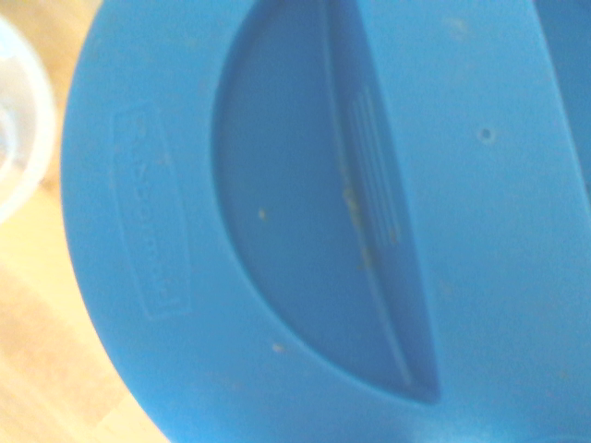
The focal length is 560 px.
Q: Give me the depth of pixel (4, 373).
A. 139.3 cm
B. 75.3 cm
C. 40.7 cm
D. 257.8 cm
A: C. 40.7 cm
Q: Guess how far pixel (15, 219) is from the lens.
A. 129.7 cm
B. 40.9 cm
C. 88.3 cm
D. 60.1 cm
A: B. 40.9 cm
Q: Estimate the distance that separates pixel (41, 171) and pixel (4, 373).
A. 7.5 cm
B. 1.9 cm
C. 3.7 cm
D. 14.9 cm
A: D. 14.9 cm
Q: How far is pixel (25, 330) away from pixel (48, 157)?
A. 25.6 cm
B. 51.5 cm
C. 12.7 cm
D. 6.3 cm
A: C. 12.7 cm
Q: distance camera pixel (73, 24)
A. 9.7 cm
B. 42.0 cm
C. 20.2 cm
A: B. 42.0 cm
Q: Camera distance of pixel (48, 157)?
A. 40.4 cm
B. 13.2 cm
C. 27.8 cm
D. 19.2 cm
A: A. 40.4 cm
